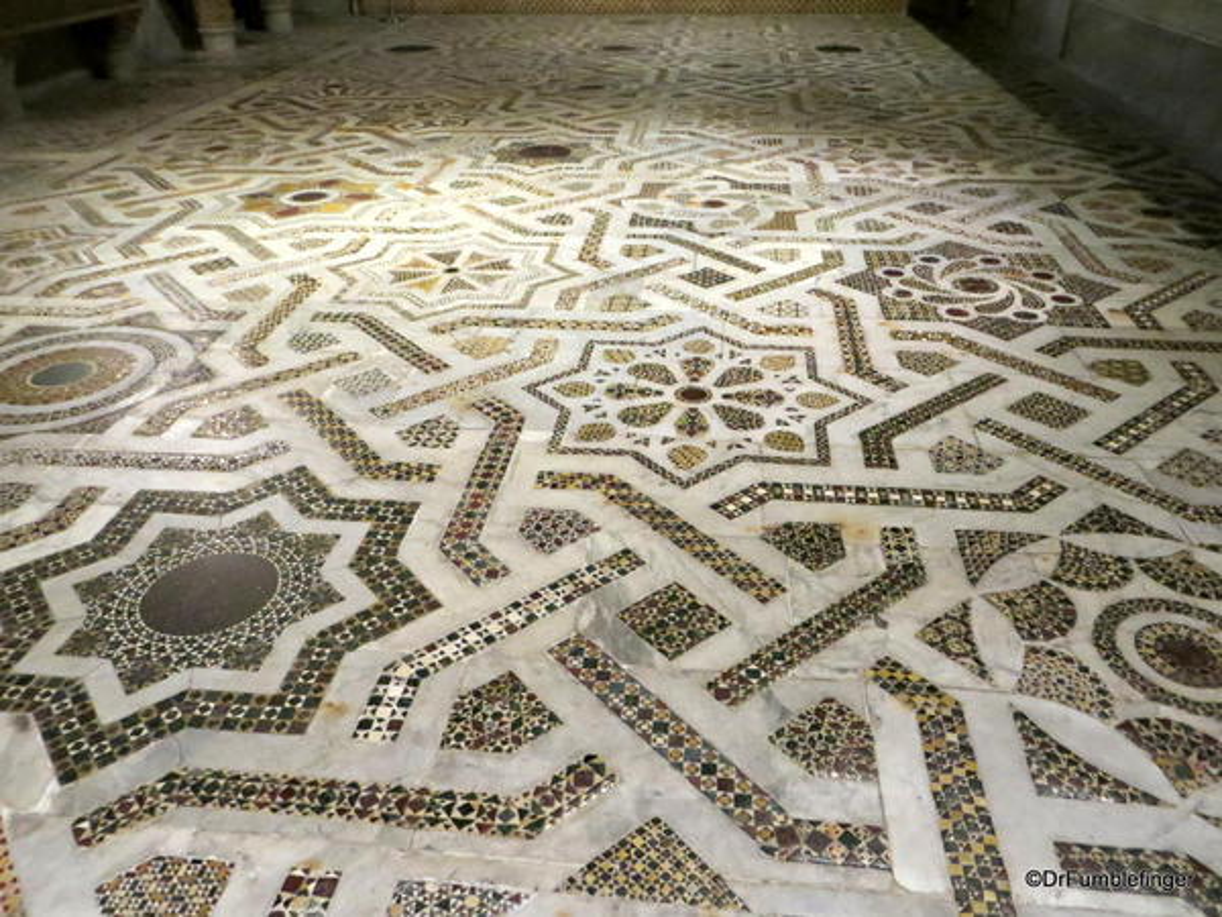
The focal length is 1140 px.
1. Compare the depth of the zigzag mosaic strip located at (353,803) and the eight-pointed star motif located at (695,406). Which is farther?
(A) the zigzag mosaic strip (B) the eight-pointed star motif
B
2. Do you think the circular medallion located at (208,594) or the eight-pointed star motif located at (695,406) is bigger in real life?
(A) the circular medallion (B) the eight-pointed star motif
B
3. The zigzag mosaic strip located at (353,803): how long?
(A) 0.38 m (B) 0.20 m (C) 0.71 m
C
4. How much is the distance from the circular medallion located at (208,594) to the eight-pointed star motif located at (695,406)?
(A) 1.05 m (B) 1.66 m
A
